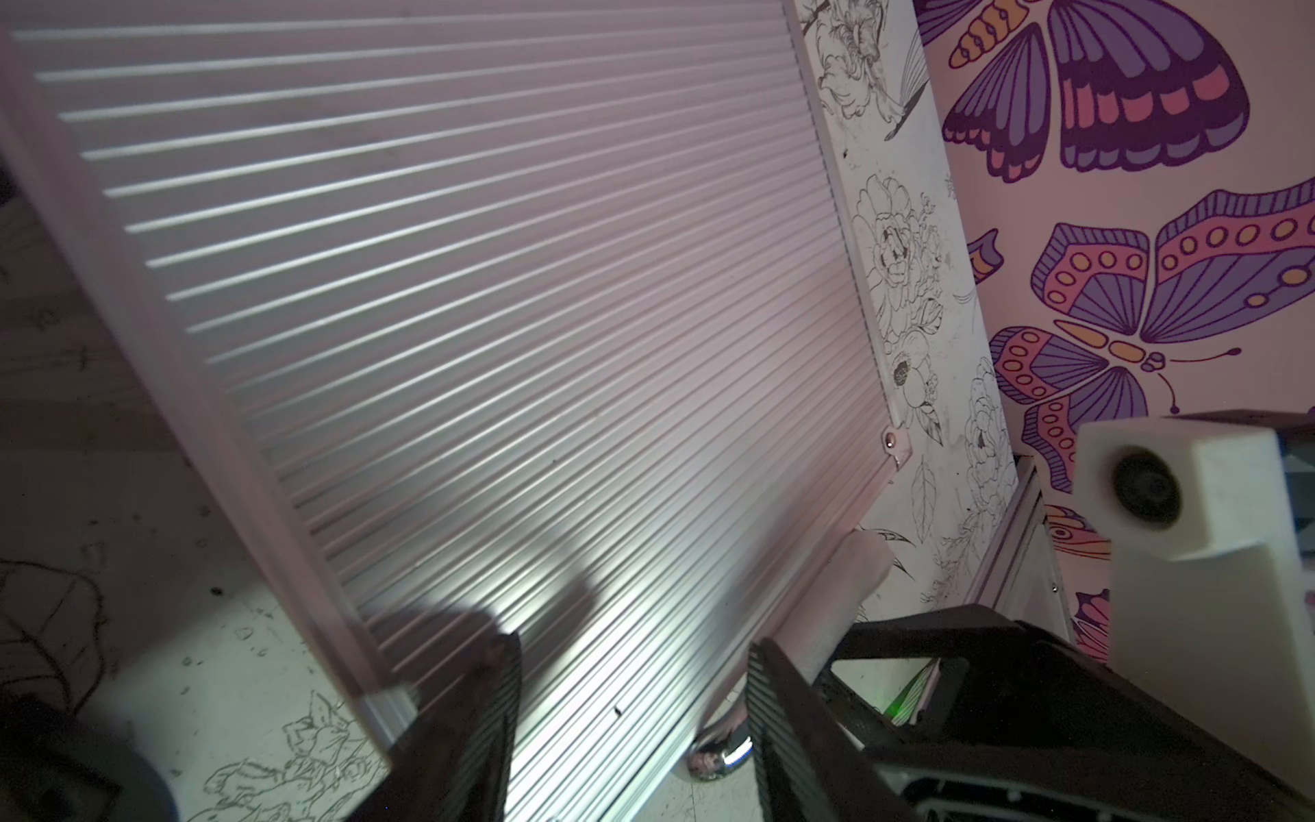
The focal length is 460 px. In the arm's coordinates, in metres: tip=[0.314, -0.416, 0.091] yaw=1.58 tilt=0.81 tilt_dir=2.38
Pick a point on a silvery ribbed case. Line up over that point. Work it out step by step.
Silvery ribbed case: pixel (496, 322)
Where the gripper would land: (596, 636)
Gap right in the image ≈ -0.025 m
Gap up in the image ≈ 0.066 m
Image right, in the arm's axes = (cos(yaw), sin(yaw)) = (cos(1.58), sin(1.58)) = (-0.009, 1.000)
Image up, in the arm's axes = (-sin(yaw), cos(yaw)) = (-1.000, -0.009)
Move = gap right * image right + gap up * image up = -0.025 * (-0.009, 1.000) + 0.066 * (-1.000, -0.009) = (-0.066, -0.026) m
Goal = tip + move = (0.314, -0.416) + (-0.066, -0.026) = (0.248, -0.442) m
Length of the move = sqrt((-0.066)^2 + (-0.026)^2) = 0.071 m
Lined up to begin with (within 0.02 m)? 0.071 >= 0.02, so no
